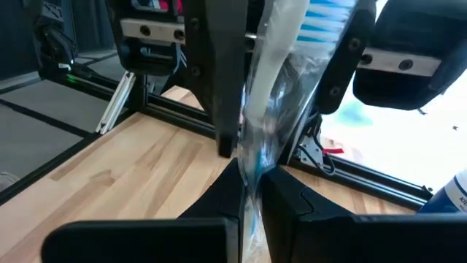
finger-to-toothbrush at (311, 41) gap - 59 millimeters
